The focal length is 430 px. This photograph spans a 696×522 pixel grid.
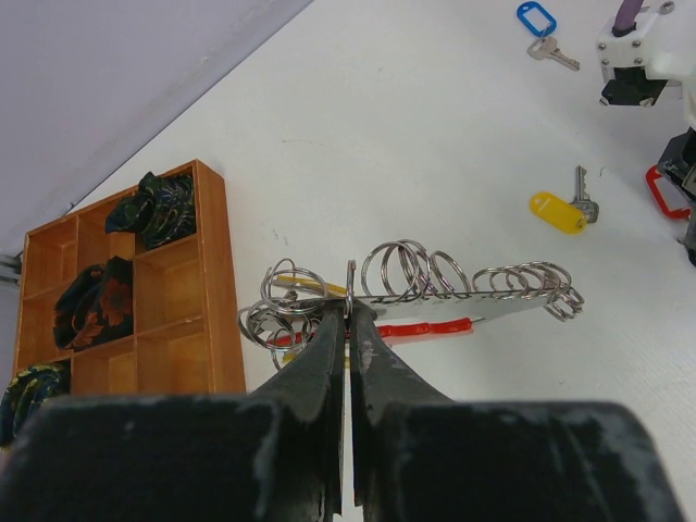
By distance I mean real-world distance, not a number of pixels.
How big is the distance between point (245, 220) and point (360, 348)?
0.391m

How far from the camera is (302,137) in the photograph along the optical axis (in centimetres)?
47.2

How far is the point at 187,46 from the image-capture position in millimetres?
516

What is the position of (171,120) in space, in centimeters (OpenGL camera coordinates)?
(-24.4, 18.6, -56.0)

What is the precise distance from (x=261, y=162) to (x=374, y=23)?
0.205 metres

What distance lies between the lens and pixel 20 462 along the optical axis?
31 millimetres

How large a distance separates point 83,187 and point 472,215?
525 mm

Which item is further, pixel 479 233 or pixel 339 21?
pixel 339 21

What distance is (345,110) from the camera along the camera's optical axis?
0.463 m

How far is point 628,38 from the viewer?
189mm

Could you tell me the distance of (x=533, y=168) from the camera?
1.227 ft

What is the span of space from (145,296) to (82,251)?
0.111 metres

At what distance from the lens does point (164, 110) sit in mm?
556

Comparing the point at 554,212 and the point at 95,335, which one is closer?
the point at 554,212

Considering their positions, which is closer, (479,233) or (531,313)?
(531,313)

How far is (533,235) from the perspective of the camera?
1.175ft

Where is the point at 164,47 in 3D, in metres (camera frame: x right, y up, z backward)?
(-0.227, 0.255, -0.502)
